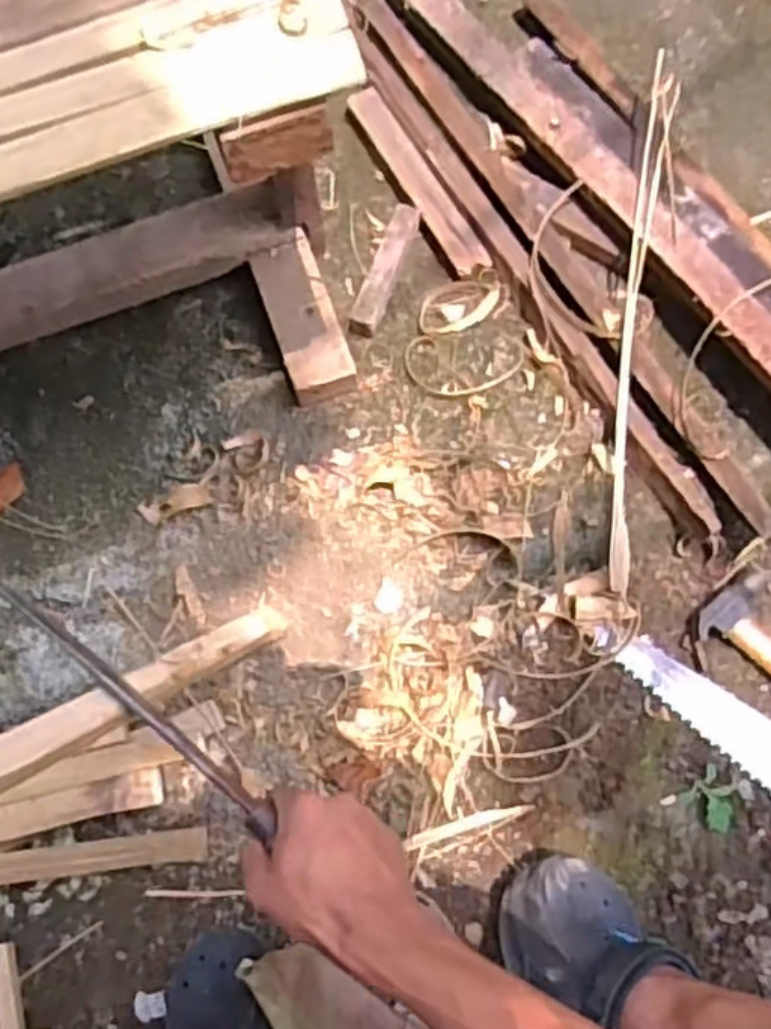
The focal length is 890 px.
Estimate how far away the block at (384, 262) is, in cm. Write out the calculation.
Edges: (411, 206), (358, 335)
Physical size ~ 12.7 cm
Apparent size = sqrt((411 - 358)**2 + (335 - 206)**2) = 139 px
Depth = focal length * physical size / apparent size = 890 * 12.7 / 139 = 81.3 cm
